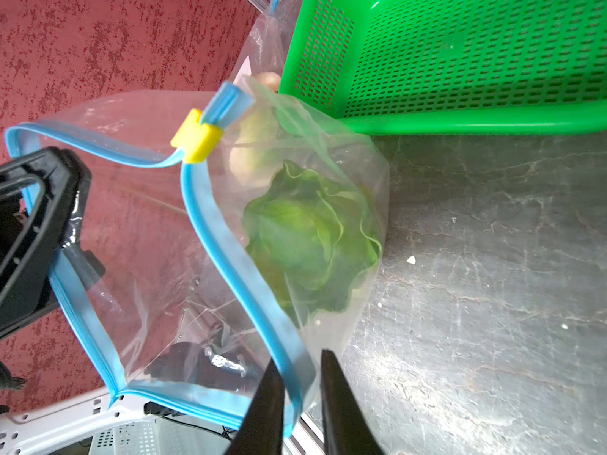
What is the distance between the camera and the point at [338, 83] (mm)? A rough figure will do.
400
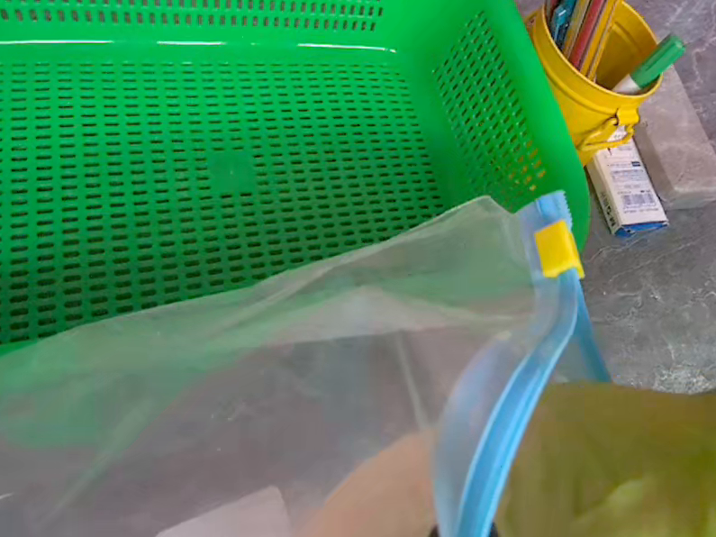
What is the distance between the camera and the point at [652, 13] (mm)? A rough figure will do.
586
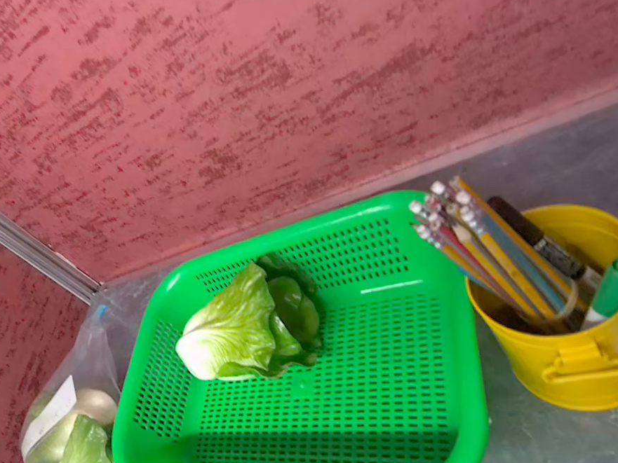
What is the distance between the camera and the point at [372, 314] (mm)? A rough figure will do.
542
